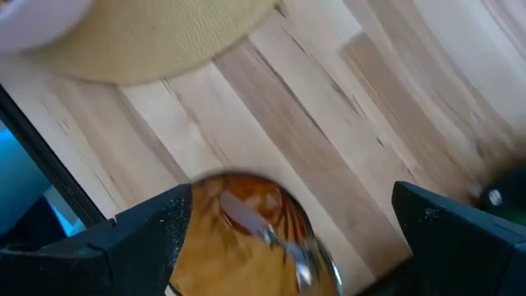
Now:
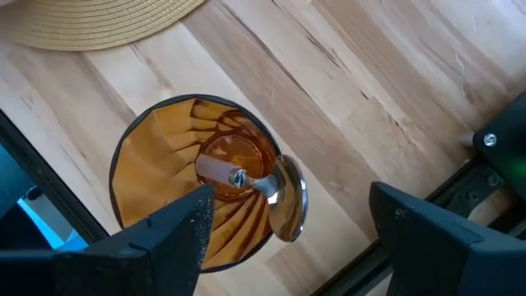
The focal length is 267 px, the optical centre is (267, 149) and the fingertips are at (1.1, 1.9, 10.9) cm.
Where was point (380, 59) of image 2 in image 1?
[398, 109]
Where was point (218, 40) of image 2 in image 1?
[246, 82]
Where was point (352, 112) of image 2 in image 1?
[367, 157]
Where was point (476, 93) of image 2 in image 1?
[485, 147]
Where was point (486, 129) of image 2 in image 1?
[492, 186]
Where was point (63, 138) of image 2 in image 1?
[95, 163]
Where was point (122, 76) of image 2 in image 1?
[153, 109]
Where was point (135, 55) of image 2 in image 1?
[167, 90]
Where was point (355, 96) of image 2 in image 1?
[371, 142]
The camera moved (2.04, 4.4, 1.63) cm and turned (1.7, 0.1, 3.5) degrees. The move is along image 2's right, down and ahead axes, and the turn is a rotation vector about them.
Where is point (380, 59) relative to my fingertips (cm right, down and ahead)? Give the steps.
Same point in image 1: (398, 109)
Lens distortion: small
With the camera's turn undone = (398, 109) rotated by (-1.7, -0.1, -3.5) degrees = (394, 109)
Disparity in y = 109 − 59 = 50 px
Pixels from centre = 109 − 149 = -40 px
Depth = (focal length × move down − pixels from centre × move ahead) / disparity = (267 × 4.4 − (-40) × 1.63) / 50 = (1174.8 − (-65.2)) / 50 = 1240 / 50 = 24.8 cm
Right of the camera = (x − centre x) × depth / focal length = (380 − 267) × 24.8 / 267 = 10.5 cm
Down from the camera = (y − centre y) × depth / focal length = (59 − 149) × 24.8 / 267 = -8.4 cm
From the fingertips = (right, down, depth) − fingertips = (10.5, -8.4, 24.8) − (1.1, 1.9, 10.9) = (9.4, -10.3, 13.9) cm
Is that point where the fingertips would close? no
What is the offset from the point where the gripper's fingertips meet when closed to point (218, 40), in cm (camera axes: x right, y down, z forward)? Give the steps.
Same point in image 1: (246, 82)
Lens distortion: small
With the camera's turn undone = (246, 82) rotated by (-1.7, -0.1, -3.5) degrees = (242, 92)
Disparity in y = 92 − 40 = 52 px
Pixels from centre = 92 − 149 = -57 px
Depth = (focal length × move down − pixels from centre × move ahead) / disparity = (267 × 4.4 − (-57) × 1.63) / 52 = (1174.8 − (-92.91)) / 52 = 1267.71 / 52 = 24.4 cm
Right of the camera = (x − centre x) × depth / focal length = (218 − 267) × 24.4 / 267 = -4.5 cm
Down from the camera = (y − centre y) × depth / focal length = (40 − 149) × 24.4 / 267 = -10.0 cm
From the fingertips = (right, down, depth) − fingertips = (-4.5, -10.0, 24.4) − (1.1, 1.9, 10.9) = (-5.6, -11.9, 13.5) cm
Is that point where the fingertips would close? no
